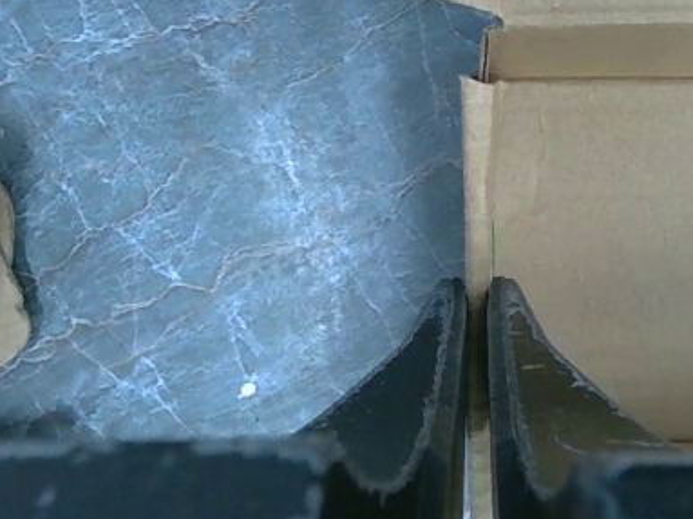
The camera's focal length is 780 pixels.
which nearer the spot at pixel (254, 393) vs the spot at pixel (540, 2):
the spot at pixel (540, 2)
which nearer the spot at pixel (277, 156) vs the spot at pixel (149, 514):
the spot at pixel (149, 514)
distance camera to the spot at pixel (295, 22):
18 centimeters
